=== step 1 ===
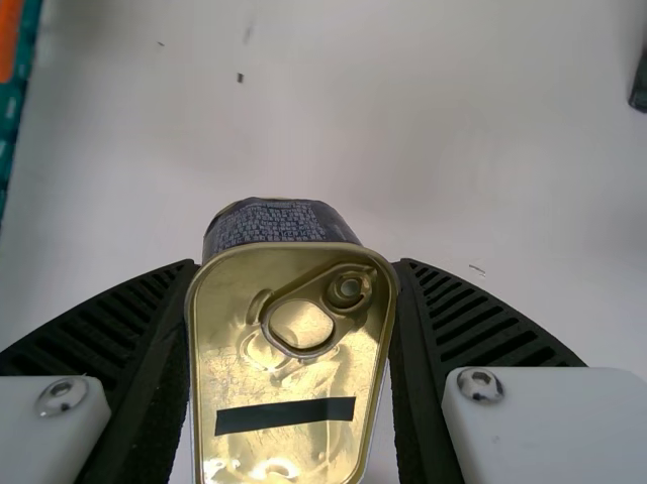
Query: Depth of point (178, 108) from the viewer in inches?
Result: 11.1 in
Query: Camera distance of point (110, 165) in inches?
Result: 10.8 in
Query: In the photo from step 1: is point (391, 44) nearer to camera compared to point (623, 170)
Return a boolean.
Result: true
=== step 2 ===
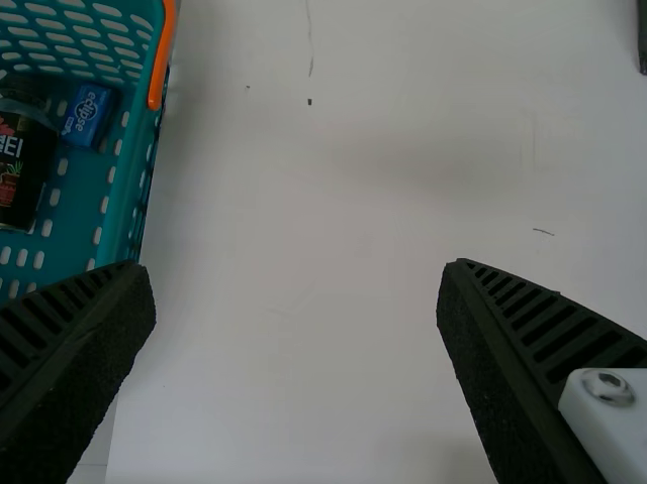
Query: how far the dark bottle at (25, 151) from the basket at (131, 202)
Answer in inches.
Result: 8.1 in
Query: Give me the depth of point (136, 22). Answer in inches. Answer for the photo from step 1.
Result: 10.5 in
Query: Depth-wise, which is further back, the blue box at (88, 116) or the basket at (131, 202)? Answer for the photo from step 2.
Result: the blue box
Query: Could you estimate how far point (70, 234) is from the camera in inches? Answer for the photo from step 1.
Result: 10.8 in
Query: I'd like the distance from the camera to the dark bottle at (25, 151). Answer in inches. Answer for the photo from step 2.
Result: 15.7 in
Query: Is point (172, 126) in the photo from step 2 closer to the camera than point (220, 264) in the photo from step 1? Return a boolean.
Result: false
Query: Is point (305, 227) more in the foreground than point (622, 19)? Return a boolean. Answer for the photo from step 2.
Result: true
